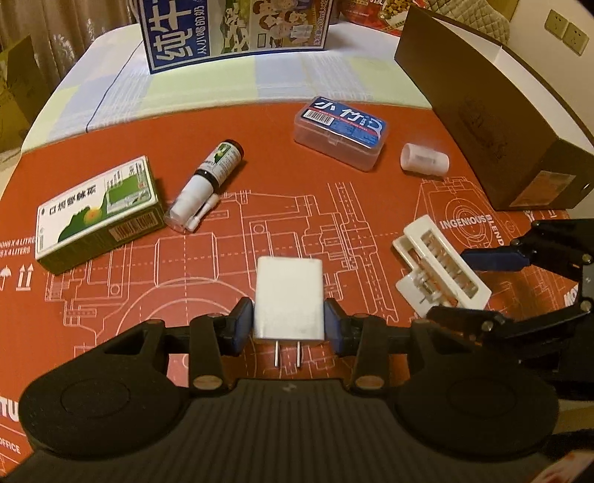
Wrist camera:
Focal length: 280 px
<question>What depth would a depth sensor at the camera report for the surface at x=522, y=277?</question>
<answer>roughly 20.6 centimetres</answer>
<question>Would you say the surface at x=123, y=38 or the surface at x=459, y=147 is farther from the camera?</question>
<answer>the surface at x=123, y=38</answer>
<question>Distance of the surface at x=352, y=82 from the lens?</question>
<answer>roughly 33.1 centimetres</answer>
<question>In this picture, how far from the camera is the surface at x=403, y=339?</question>
<answer>roughly 8.6 centimetres</answer>
<question>I need to know: is the surface at x=196, y=93 nearer the camera than the surface at x=478, y=300 is?</question>
<answer>no</answer>
